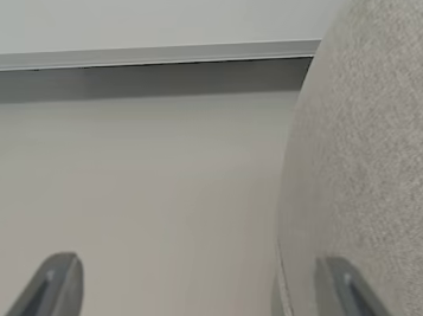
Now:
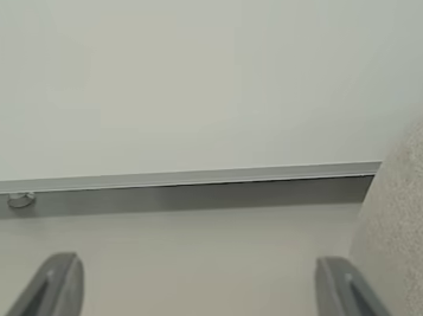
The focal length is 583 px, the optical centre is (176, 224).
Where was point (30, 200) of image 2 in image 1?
out of view
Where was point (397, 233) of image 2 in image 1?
[345, 115]
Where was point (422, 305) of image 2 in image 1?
[374, 215]
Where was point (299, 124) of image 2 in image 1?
out of view
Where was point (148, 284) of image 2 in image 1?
[60, 186]
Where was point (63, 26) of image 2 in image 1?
out of view
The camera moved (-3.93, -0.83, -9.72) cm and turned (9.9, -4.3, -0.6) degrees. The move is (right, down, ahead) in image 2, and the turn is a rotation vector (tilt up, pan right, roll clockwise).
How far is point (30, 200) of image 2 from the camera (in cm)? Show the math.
Same point in image 1: out of view, so can't triangulate
Estimated depth ~ 82.4 cm
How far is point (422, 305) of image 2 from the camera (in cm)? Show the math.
Same point in image 1: (374, 215)
Lens distortion: small
With the camera's turn undone = (374, 215) rotated by (-9.9, 4.3, 0.6) degrees = (427, 320)
Shift in y = 320 - 305 = 15 px
Pixels from centre = 320 - 224 = 96 px
Depth = (focal length * move down - pixels from centre * move ahead) / shift = (583 * (-0.83) - 96 * (-9.72)) / 15 = (-483.89 - (-933.12)) / 15 = 449.23 / 15 = 29.9 cm
